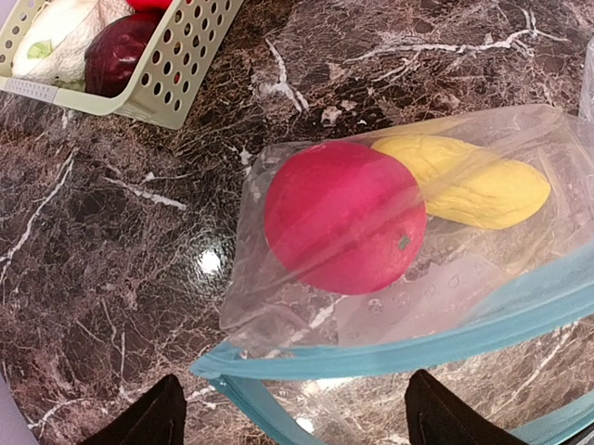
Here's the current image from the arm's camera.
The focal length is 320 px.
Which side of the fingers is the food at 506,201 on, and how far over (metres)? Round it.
Probably 0.12 m to the right.
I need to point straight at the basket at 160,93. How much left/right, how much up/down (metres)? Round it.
Needs 0.08 m to the left and 0.09 m up to point at the basket at 160,93.
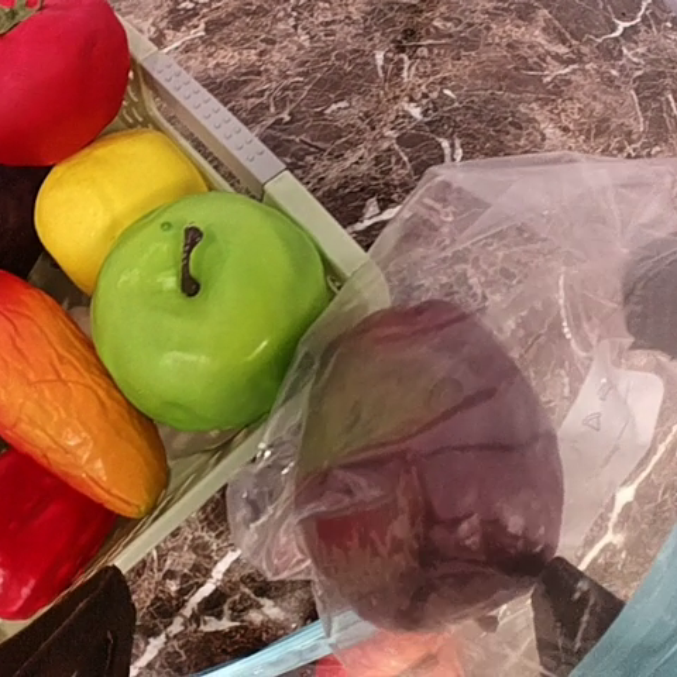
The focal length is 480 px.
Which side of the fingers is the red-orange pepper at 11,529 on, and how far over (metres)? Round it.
Probably 0.12 m to the left.
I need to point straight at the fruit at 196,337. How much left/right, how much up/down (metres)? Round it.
Needs 0.04 m to the left and 0.04 m up to point at the fruit at 196,337.
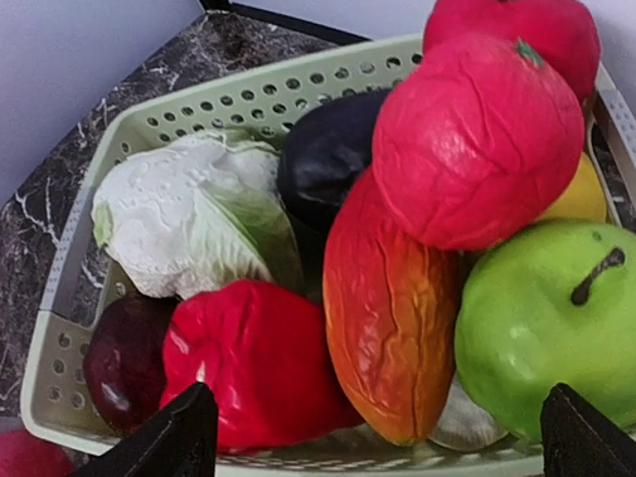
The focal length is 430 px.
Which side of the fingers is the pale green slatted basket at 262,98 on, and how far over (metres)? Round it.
Probably 0.07 m to the left.
